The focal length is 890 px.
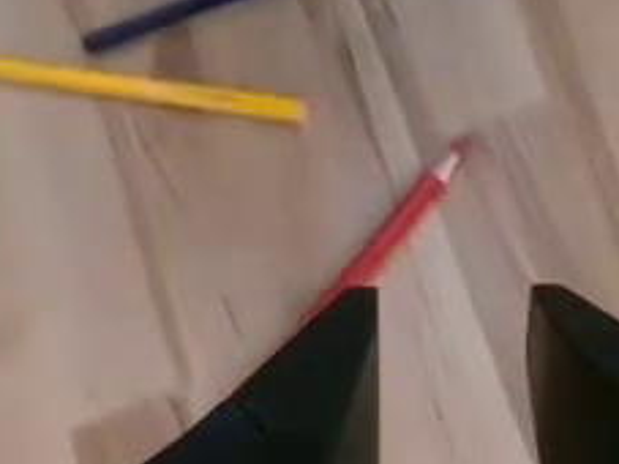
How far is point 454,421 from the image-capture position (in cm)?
25.4

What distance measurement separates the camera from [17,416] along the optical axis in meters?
0.292

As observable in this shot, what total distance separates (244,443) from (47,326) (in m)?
0.240

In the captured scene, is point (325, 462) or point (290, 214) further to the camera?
point (290, 214)

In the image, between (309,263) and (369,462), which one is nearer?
(369,462)

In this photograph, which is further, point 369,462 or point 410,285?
point 410,285

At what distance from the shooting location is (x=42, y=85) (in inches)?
12.20

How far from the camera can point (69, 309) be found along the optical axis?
0.293 meters

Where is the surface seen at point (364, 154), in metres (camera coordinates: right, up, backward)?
(0.018, 0.024, -0.274)

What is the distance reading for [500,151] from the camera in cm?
26.2

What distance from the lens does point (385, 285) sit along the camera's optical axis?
0.265m

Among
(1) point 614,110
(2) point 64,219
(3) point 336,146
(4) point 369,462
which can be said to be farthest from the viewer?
(2) point 64,219

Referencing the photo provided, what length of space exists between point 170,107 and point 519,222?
4.73 inches

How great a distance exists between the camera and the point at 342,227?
0.892ft

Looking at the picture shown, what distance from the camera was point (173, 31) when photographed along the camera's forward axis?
30.0 centimetres

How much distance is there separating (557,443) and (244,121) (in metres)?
0.209

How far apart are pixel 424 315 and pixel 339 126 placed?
2.54 inches

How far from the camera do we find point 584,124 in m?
0.256

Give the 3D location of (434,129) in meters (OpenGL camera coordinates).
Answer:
(0.039, 0.032, -0.269)

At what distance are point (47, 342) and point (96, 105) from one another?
80mm

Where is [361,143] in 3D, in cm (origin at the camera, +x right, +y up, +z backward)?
(1.7, 2.8, -27.5)

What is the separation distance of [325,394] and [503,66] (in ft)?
0.686

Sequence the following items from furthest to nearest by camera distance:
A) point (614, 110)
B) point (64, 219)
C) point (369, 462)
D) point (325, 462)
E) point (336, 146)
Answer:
point (64, 219), point (336, 146), point (614, 110), point (369, 462), point (325, 462)
